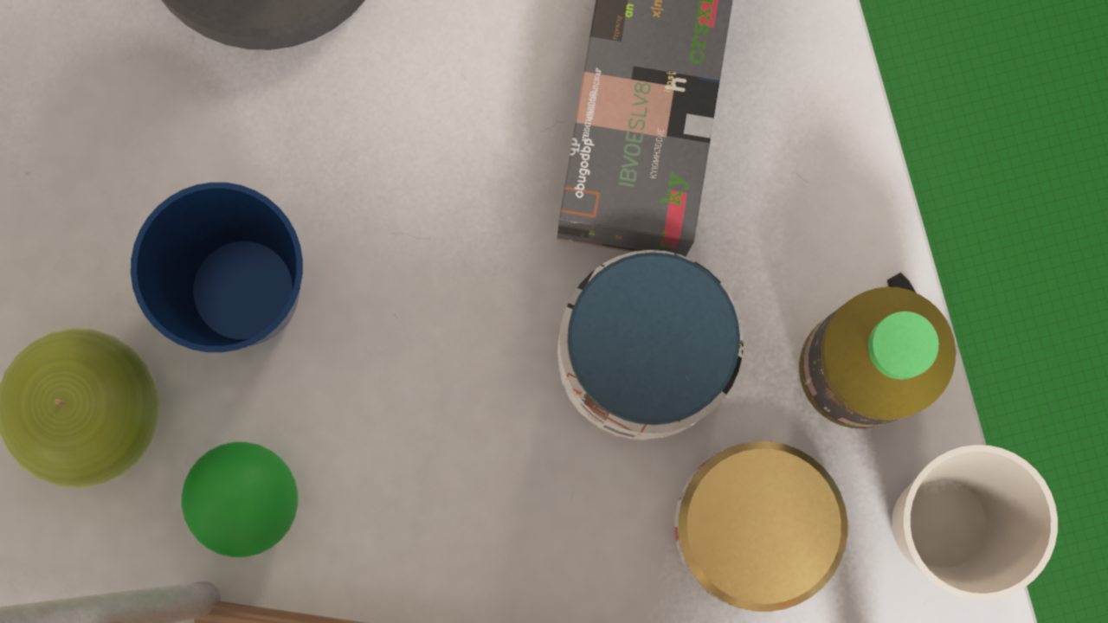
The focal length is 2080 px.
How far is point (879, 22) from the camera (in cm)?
172.2
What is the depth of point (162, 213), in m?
0.989
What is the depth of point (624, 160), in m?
1.018
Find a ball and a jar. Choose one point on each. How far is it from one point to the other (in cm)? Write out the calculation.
Ball: at (239, 499), depth ≈ 101.0 cm
Jar: at (649, 344), depth ≈ 98.0 cm
Offset in the image plane ≈ 21.2 cm
Depth offset = 101.0 − 98.0 = 3.0 cm
Straight-line distance = √(offset in the image plane² + depth offset²) = √(21.2² + 3.0²) = 21.4 cm
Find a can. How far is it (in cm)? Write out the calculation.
Location: (761, 526)
Edges: (674, 526), (847, 526)
Size in pixels = 847 − 674 = 173 px
Physical size ≈ 8.6 cm
Depth = focal length × physical size ÷ size in pixels = 2080 × 8.6 ÷ 173 = 103.4 cm
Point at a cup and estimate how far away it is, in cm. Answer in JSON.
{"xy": [217, 267], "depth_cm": 107.6}
